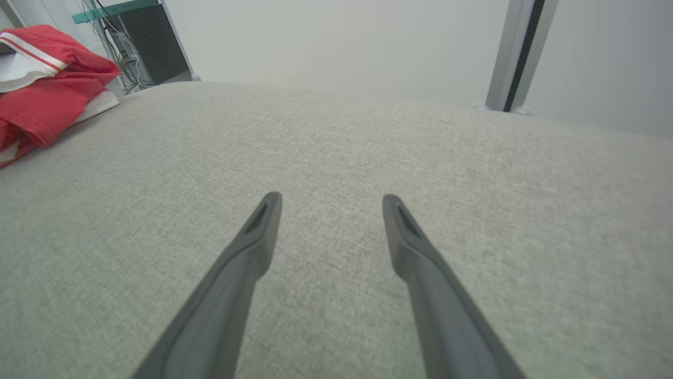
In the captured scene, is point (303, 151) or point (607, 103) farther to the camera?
point (607, 103)

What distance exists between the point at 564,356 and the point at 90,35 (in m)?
2.472

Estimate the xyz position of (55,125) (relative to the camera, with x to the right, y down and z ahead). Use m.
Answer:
(-0.343, -0.076, 0.300)

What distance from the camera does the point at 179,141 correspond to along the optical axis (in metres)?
0.240

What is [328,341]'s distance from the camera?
0.094 metres

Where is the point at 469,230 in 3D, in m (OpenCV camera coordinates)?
(0.066, 0.021, 0.125)

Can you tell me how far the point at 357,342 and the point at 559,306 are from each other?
0.254ft

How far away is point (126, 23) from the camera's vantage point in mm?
1355

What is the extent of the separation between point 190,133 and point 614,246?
12.35 inches

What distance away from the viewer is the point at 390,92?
579 mm

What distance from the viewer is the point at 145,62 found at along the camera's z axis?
57.93 inches

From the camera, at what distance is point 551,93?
17.22 inches

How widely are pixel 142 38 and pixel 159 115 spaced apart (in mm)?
1625

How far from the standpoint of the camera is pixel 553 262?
10.7 cm

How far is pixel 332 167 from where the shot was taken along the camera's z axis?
0.178m

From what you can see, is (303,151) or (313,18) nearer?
(303,151)

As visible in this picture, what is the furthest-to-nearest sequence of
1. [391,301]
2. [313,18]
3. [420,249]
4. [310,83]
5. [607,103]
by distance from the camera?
[310,83] → [313,18] → [607,103] → [391,301] → [420,249]

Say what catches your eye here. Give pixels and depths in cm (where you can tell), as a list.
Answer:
- metal post (512, 53): 43.1 cm
- garment (47, 89)
